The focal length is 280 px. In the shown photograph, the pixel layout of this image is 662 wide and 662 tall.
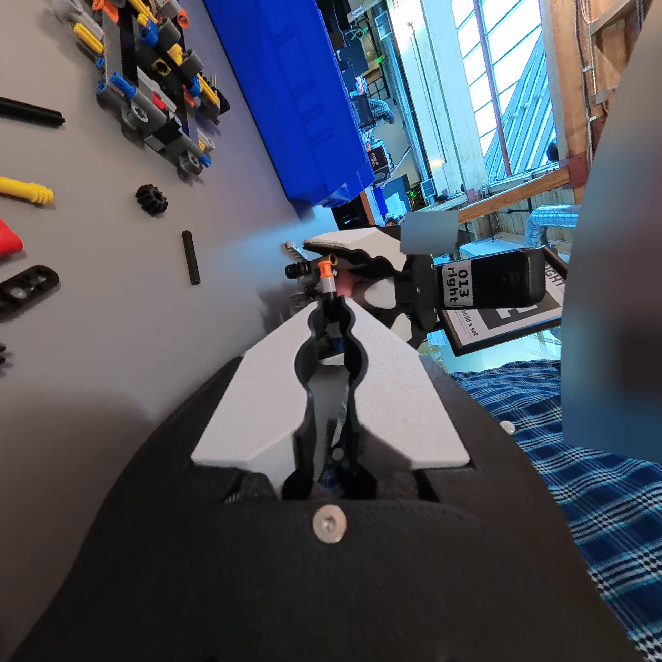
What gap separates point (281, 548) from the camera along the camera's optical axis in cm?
4.6

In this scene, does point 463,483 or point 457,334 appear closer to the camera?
point 463,483

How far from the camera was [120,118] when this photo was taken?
0.14 meters

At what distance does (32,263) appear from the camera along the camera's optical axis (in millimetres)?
89

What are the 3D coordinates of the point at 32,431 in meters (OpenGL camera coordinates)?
(-0.084, -0.028, -0.078)

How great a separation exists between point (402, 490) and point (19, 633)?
0.10 meters

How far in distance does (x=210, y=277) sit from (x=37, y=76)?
3.88 inches

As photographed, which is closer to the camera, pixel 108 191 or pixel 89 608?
pixel 89 608

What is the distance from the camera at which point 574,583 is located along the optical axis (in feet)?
0.15

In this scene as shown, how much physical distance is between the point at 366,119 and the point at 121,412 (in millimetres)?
4403

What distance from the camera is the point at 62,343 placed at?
3.58 inches

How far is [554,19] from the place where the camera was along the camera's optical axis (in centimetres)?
281.4

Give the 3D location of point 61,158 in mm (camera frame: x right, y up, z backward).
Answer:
(-104, 67, -108)

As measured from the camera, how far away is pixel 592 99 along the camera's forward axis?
9.469 feet

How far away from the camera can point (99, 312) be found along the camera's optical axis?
0.10 metres

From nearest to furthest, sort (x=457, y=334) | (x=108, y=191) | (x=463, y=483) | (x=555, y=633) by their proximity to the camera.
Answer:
(x=555, y=633), (x=463, y=483), (x=108, y=191), (x=457, y=334)

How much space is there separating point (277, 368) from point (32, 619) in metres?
0.09

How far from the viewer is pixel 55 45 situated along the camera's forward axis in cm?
11.9

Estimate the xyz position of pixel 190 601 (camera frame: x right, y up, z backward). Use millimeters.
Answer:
(-21, -40, -41)

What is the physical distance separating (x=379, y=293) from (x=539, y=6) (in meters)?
4.81

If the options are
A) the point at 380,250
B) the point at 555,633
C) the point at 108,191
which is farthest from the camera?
the point at 380,250

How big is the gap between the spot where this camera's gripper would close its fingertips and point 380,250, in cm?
6.5

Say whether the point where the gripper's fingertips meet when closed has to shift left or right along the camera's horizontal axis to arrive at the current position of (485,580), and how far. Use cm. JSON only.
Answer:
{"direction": "right", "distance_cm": 2.4}

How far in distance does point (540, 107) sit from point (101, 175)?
595.9 centimetres

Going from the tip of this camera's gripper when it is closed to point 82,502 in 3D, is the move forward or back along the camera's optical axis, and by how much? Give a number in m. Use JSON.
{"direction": "back", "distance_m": 0.068}

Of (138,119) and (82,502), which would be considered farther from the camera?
(138,119)

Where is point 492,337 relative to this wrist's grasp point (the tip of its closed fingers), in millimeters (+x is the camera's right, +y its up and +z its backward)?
(378, -30, -498)
